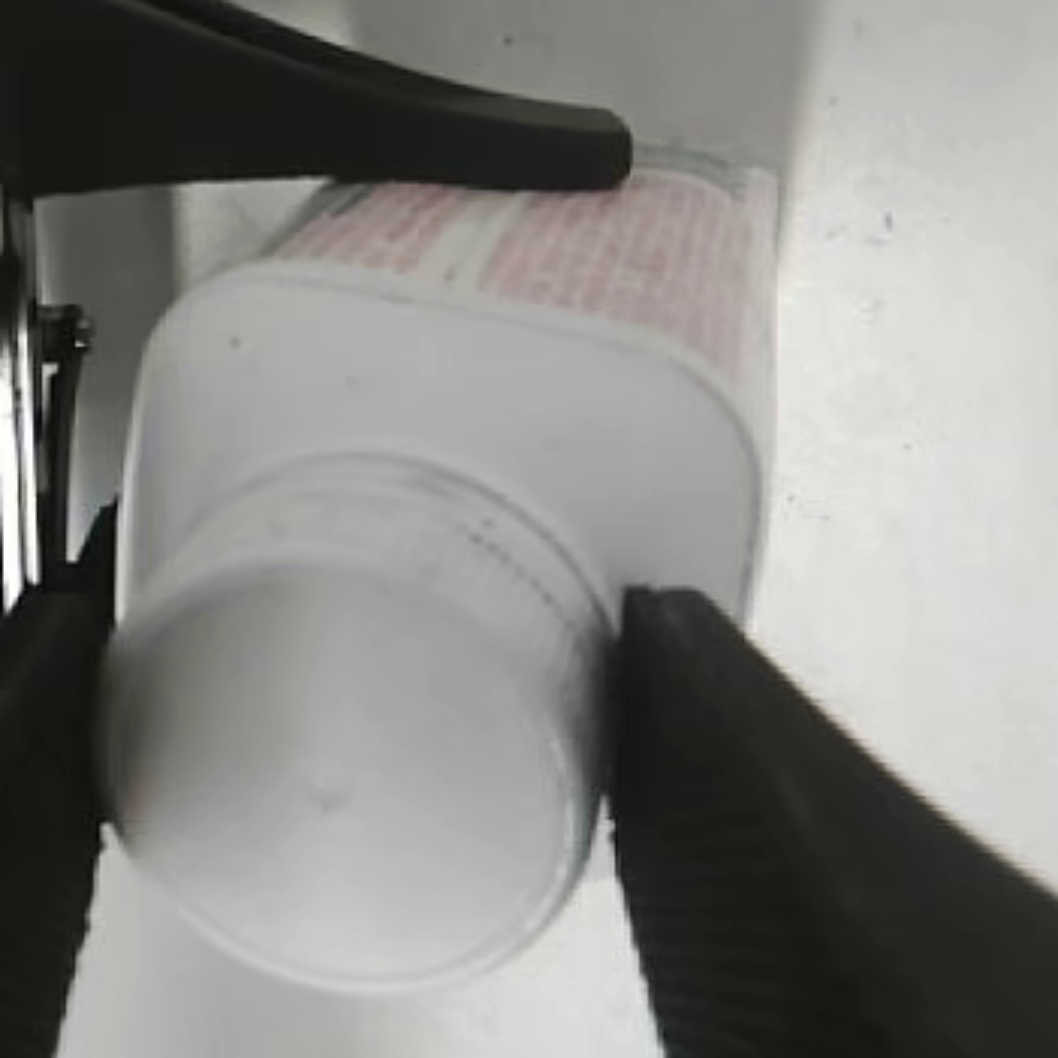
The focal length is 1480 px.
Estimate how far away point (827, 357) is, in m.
0.206
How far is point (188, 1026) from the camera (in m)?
0.294
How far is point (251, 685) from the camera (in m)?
0.102
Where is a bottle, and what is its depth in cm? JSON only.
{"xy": [462, 417], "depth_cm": 11.5}
